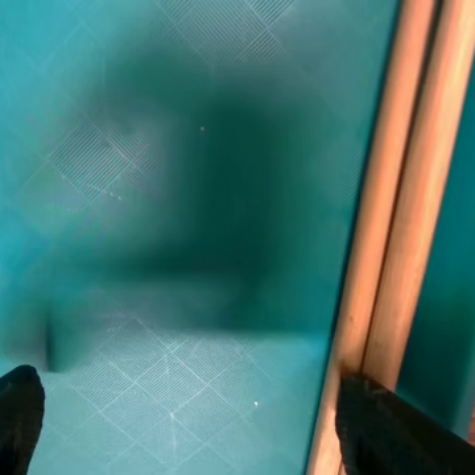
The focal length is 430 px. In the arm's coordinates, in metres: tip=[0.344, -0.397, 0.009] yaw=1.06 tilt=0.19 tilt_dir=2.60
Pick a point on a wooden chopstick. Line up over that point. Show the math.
Wooden chopstick: at (407, 281)
Spot straight below the gripper: (188, 367)
Gap right in the picture ~ 0.045 m
Gap up in the picture ~ 0.025 m
Picture right, in the arm's axes = (cos(yaw), sin(yaw)) = (cos(1.06), sin(1.06)) = (0.489, 0.872)
Picture up, in the arm's axes = (-sin(yaw), cos(yaw)) = (-0.872, 0.489)
Move = gap right * picture right + gap up * picture up = 0.045 * (0.489, 0.872) + 0.025 * (-0.872, 0.489) = (0.000, 0.051) m
Target = tip + move = (0.344, -0.397) + (0.000, 0.051) = (0.344, -0.346) m
Length of the move = sqrt(0.000**2 + 0.051**2) = 0.051 m
Lined up before the move (within 0.02 m)? 0.051 >= 0.02, so no
